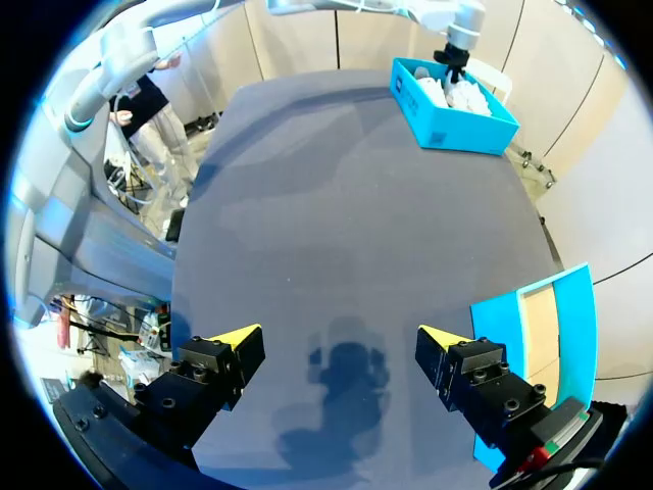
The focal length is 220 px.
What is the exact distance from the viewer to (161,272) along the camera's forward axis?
606 mm

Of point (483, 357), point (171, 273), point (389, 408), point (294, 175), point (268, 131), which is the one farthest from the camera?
point (171, 273)

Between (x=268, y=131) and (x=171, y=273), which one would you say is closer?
(x=268, y=131)

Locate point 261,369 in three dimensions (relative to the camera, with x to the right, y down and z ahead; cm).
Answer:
(-14.5, 21.5, 33.2)

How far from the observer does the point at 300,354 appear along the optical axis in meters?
0.342

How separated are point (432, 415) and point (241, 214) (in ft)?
1.893

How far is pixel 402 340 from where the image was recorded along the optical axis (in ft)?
1.128

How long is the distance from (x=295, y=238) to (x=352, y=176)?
0.192 meters

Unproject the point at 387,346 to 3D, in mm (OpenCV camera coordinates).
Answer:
(80, 166, 342)

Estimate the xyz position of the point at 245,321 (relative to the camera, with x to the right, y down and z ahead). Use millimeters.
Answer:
(-181, 132, 364)

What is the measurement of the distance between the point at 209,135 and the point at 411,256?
2373 millimetres

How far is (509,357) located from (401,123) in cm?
63.4

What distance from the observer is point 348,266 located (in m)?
0.395

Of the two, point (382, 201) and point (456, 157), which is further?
point (456, 157)

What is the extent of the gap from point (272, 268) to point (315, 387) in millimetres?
235

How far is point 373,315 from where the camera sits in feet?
1.188

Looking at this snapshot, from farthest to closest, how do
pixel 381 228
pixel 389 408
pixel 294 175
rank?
pixel 294 175
pixel 381 228
pixel 389 408

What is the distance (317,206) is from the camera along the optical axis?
1.451 feet

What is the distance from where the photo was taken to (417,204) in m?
0.437

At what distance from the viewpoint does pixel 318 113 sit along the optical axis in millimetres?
565

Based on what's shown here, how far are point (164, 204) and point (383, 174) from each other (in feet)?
6.409

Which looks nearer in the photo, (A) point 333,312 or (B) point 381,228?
(A) point 333,312

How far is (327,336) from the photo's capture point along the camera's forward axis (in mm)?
352
